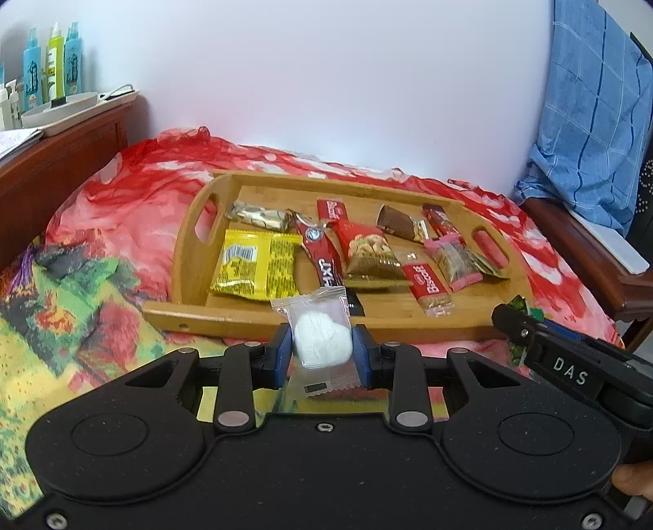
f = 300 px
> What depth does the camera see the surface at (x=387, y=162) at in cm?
66.9 centimetres
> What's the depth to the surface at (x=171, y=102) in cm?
56.2 centimetres
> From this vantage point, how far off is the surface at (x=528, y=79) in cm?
51.7 centimetres
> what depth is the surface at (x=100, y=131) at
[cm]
41.2 centimetres
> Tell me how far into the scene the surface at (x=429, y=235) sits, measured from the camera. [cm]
37.2 centimetres
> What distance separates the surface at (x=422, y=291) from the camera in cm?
27.3 centimetres
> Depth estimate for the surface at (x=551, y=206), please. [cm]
58.6 centimetres
